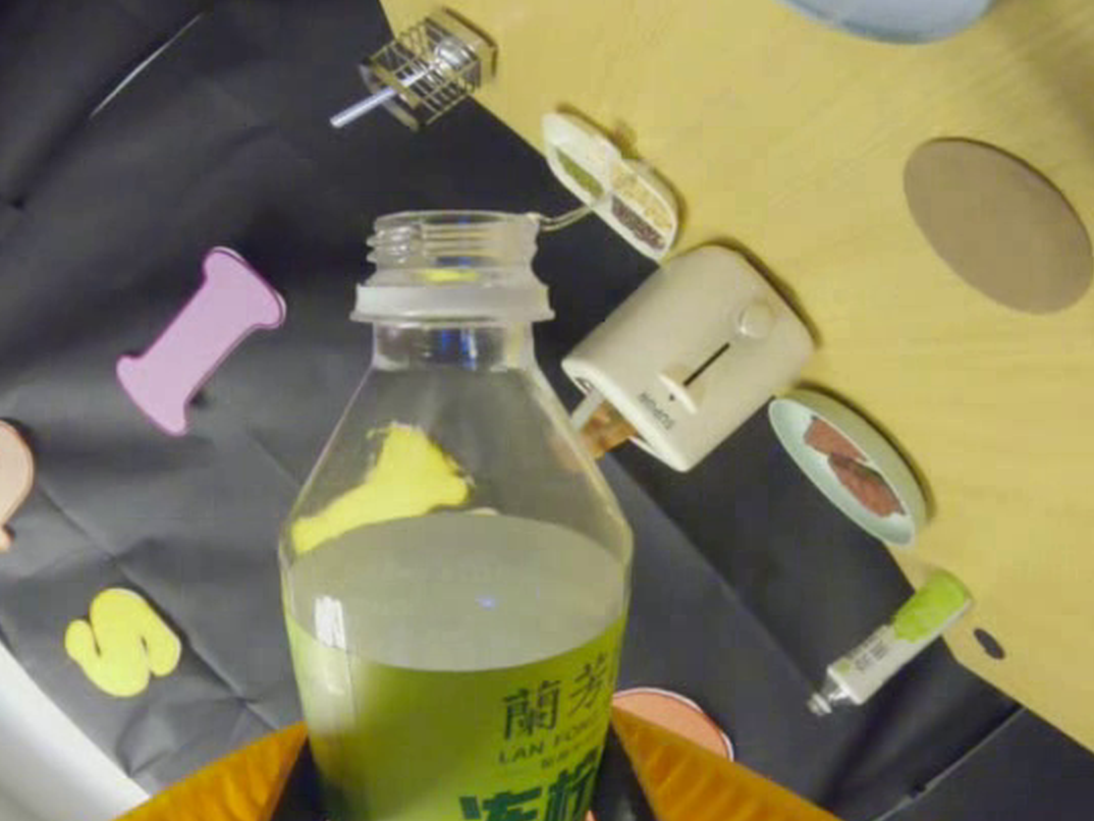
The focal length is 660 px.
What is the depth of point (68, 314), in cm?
90.4
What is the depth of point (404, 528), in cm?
9.6
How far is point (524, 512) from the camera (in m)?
0.098
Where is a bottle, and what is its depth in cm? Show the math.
Position in the image: (455, 540)
Endpoints: (284, 590), (626, 590)
Span in pixels = 626 − 284 = 342 px
Real span ≈ 5.4 cm
Depth = focal length × real span ÷ span in pixels = 660 × 5.4 ÷ 342 = 10.4 cm
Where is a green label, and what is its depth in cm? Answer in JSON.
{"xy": [455, 748], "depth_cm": 9.3}
